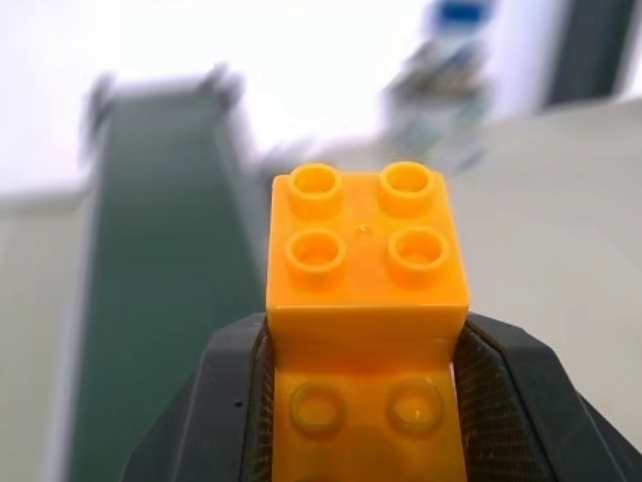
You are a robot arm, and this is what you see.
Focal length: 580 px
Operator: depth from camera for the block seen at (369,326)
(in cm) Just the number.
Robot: 9.1
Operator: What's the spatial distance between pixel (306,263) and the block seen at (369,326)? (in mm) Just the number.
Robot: 15
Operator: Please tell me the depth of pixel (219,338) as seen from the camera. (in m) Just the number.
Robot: 0.086
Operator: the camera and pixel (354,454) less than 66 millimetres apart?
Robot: Nope.
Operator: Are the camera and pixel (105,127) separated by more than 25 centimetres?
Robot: Yep.
